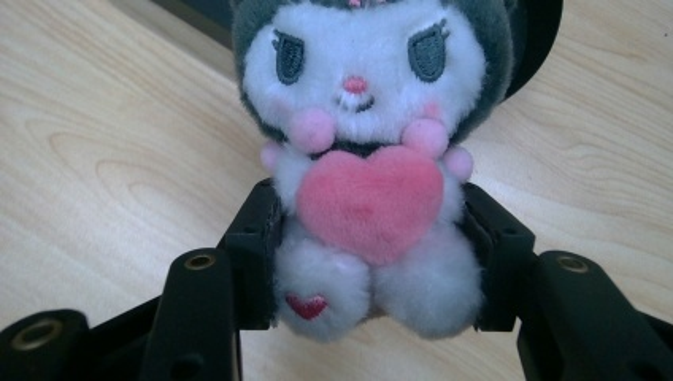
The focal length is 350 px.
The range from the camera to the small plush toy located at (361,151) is 77 millimetres.
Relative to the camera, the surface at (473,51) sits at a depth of 71 millimetres.
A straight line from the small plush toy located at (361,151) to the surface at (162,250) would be 146 millimetres long.
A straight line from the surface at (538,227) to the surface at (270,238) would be 175 millimetres long.
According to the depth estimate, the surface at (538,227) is 194 millimetres from the camera.
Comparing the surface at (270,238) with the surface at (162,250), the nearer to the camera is the surface at (270,238).
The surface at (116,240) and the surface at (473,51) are 187 millimetres apart.
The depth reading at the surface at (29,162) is 182 millimetres.
